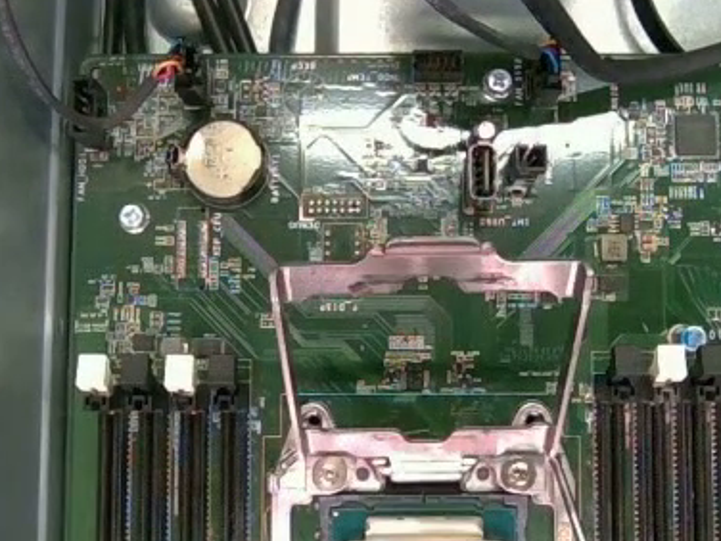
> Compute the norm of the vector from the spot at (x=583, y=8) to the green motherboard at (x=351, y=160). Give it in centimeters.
8.2
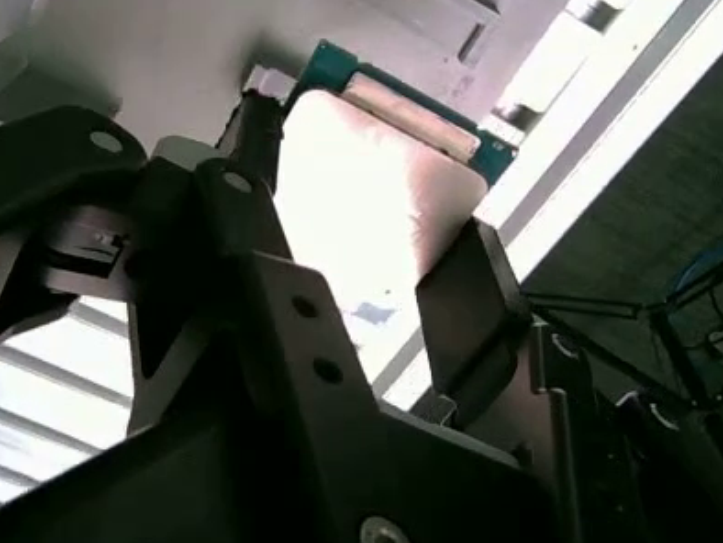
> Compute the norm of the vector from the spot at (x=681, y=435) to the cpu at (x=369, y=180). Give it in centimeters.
7.1
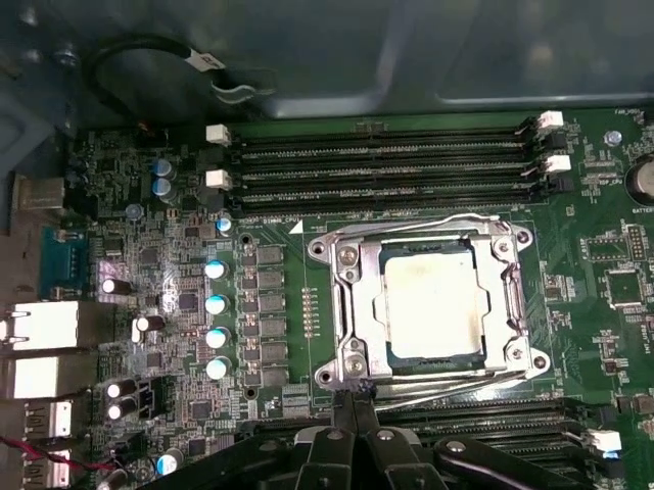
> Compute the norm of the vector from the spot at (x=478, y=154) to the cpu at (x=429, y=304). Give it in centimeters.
7.6
